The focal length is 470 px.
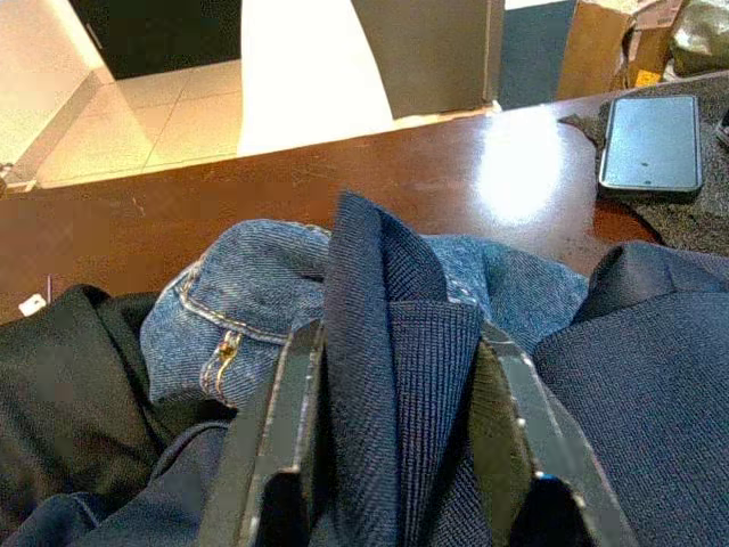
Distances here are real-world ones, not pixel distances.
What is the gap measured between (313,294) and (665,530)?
0.302 feet

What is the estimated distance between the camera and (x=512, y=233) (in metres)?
0.391

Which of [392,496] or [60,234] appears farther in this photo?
[60,234]

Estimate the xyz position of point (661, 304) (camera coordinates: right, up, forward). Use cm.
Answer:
(7.5, -0.8, 11.8)

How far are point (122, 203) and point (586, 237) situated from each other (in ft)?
1.529

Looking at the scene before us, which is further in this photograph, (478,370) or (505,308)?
(505,308)

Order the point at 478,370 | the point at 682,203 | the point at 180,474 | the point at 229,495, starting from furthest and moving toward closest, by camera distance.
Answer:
1. the point at 682,203
2. the point at 180,474
3. the point at 478,370
4. the point at 229,495

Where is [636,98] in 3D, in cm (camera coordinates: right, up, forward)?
(27.7, 18.0, 47.4)

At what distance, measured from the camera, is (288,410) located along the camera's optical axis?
71 millimetres

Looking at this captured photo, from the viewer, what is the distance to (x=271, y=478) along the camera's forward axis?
6.3cm

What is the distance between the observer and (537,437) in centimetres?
6.9

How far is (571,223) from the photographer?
1.285 ft

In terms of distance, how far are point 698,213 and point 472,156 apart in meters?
0.205

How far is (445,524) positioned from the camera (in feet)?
0.264

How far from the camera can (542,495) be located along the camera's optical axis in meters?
0.065

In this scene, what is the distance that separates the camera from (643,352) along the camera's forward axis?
4.28 inches

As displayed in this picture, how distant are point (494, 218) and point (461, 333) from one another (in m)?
0.336
